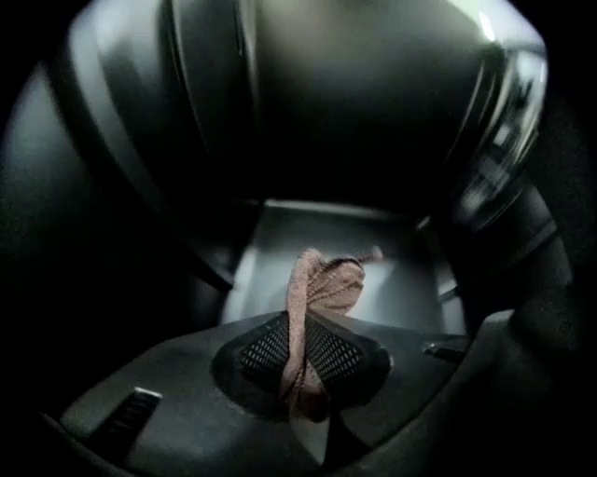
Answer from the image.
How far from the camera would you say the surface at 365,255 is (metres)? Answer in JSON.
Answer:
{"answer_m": 0.175}
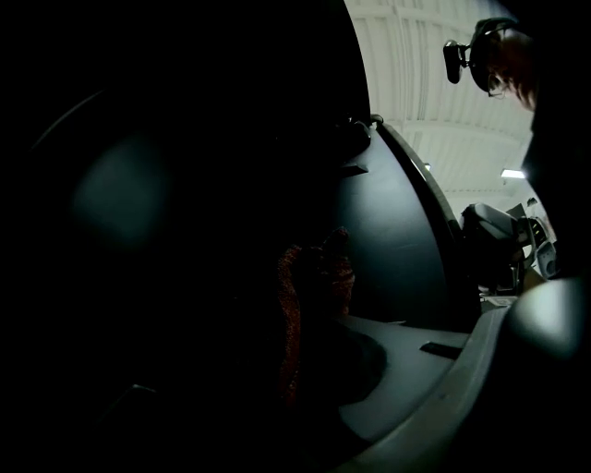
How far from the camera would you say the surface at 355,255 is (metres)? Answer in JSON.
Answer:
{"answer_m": 0.145}
